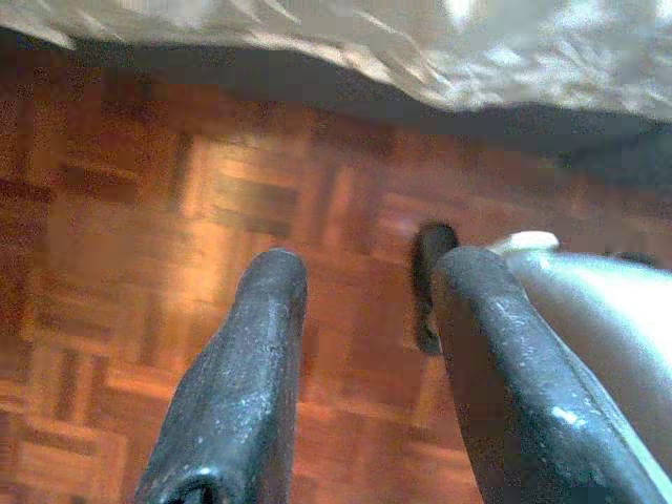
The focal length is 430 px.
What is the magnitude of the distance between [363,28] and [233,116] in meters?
0.397

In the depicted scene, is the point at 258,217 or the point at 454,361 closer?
the point at 454,361

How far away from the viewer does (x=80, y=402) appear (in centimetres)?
76.3

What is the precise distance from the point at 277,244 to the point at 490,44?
45.2cm

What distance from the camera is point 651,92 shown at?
1.248ft

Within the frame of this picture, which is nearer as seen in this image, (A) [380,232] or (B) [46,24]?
(B) [46,24]

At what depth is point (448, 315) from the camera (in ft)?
0.306

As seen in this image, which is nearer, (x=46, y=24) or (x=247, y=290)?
(x=247, y=290)

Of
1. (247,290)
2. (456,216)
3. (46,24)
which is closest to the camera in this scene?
(247,290)

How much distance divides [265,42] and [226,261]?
397mm

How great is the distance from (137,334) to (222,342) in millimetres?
764

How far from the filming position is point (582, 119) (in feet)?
1.474

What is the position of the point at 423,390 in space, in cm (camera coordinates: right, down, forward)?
(14.5, 24.1, 72.7)

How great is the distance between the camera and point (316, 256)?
0.705m

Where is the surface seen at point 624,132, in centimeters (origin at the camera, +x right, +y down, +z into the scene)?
(30.7, -12.5, 45.4)

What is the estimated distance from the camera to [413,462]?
74.8 centimetres

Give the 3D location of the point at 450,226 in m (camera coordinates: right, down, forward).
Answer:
(0.181, -0.037, 0.691)

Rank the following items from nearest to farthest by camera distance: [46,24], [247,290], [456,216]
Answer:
[247,290] → [46,24] → [456,216]

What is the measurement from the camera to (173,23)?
0.379 metres

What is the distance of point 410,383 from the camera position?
2.382 feet

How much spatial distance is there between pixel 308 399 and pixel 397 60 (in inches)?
22.48

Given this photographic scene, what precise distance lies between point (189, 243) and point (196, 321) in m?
0.136

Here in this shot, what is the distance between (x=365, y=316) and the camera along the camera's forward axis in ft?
2.339
